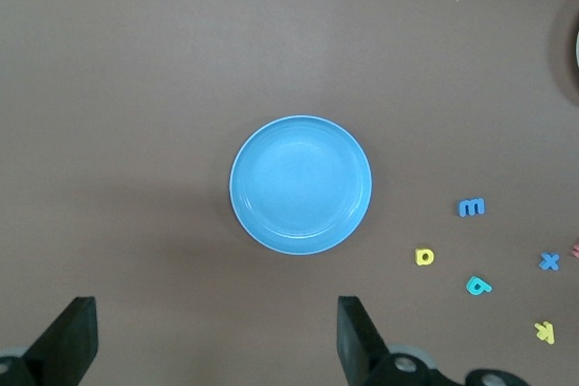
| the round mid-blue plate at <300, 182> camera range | 58.8 cm |
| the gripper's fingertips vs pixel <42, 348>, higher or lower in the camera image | higher |
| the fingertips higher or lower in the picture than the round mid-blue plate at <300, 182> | lower |
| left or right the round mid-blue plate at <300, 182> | right |
